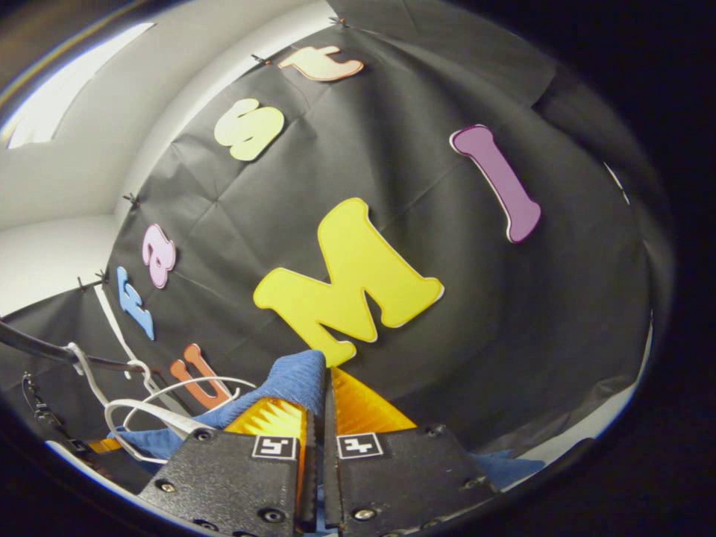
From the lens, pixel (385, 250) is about forty-six centimetres away.
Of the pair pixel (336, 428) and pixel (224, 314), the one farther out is pixel (224, 314).
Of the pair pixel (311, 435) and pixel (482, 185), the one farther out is pixel (482, 185).
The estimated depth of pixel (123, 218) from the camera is sixty-one centimetres.
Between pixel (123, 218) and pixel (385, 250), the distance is one hundred five centimetres.
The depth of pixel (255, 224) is fifty-two centimetres.
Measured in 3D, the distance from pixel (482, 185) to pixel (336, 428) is fifty-two centimetres.
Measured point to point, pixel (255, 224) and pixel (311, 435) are fifty-five centimetres apart.
